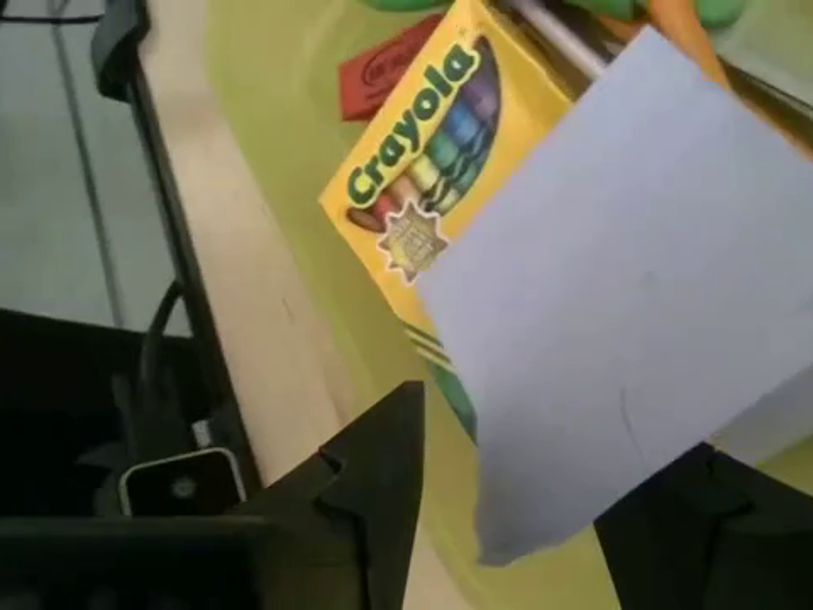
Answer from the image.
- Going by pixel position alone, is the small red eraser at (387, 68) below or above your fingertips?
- above
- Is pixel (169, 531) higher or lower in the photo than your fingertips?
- lower
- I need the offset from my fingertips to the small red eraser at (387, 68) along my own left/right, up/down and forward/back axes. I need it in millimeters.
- left by 30 millimeters, then up by 66 millimeters, then forward by 93 millimeters
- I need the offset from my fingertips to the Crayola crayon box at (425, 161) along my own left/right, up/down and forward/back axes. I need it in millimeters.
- left by 17 millimeters, then up by 42 millimeters, then forward by 48 millimeters
